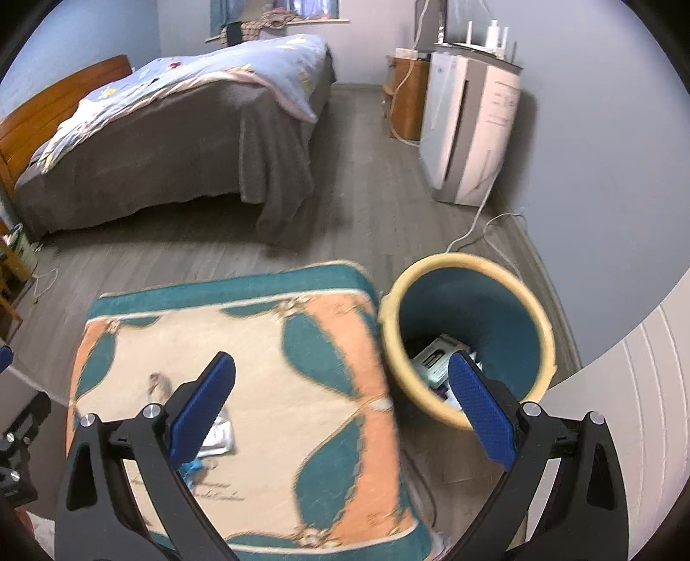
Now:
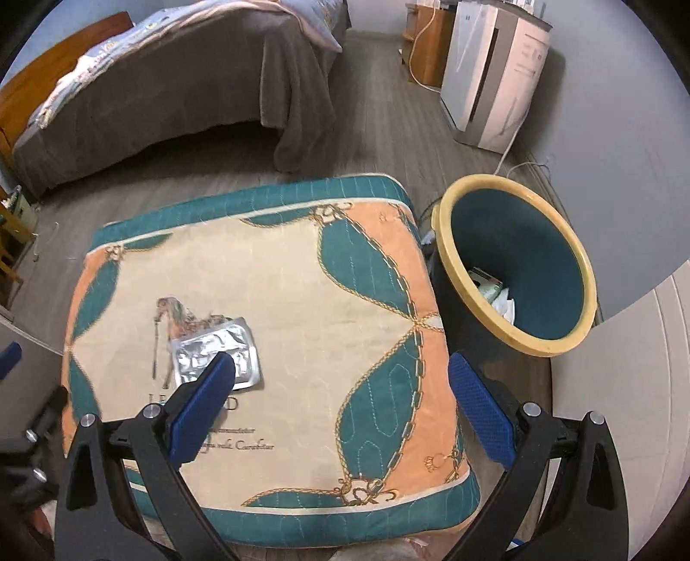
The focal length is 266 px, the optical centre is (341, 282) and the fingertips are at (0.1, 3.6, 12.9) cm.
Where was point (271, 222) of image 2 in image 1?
[241, 313]
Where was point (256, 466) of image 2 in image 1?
[231, 513]
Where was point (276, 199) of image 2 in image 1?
[246, 291]
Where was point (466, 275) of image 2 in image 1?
[407, 364]
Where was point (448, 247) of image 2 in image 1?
[392, 339]
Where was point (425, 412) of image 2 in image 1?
[366, 479]
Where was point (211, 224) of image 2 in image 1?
[192, 311]
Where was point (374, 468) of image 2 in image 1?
[324, 520]
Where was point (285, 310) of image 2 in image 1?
[253, 393]
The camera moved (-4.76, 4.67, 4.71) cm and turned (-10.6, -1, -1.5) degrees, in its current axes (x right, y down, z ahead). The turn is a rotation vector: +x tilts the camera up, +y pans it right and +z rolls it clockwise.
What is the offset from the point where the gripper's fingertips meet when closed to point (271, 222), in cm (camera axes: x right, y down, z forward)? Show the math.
Same point in image 1: (241, 313)
Lens distortion: too large to triangulate
Estimated depth: about 30.6 cm
Right of the camera: about -8.4 cm
Down from the camera: about -7.3 cm
From the fingertips = (right, down, depth) - fingertips = (-8.4, -7.3, 30.6) - (0.1, 3.6, 12.9) = (-8.5, -10.9, 17.7) cm
Would the fingertips close on that exact spot? no
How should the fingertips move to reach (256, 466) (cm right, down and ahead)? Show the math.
Same point in image 1: (231, 513)
Lens distortion: too large to triangulate
Estimated depth: about 18.6 cm
Right of the camera: about -7.5 cm
Down from the camera: about 16.4 cm
From the fingertips = (right, down, depth) - fingertips = (-7.5, 16.4, 18.6) - (0.1, 3.6, 12.9) = (-7.6, 12.8, 5.7) cm
Would the fingertips close on that exact spot? no
